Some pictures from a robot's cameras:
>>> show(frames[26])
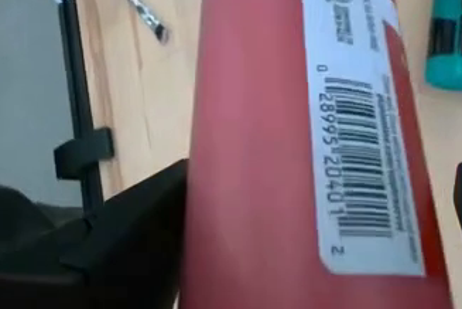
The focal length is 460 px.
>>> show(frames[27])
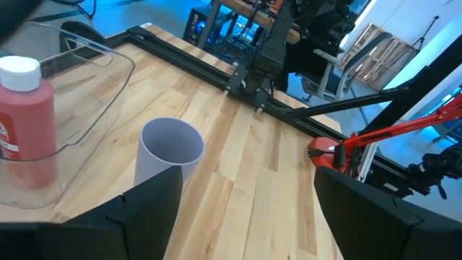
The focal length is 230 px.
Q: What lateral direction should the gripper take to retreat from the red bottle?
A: right
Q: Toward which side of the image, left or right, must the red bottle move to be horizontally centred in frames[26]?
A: left
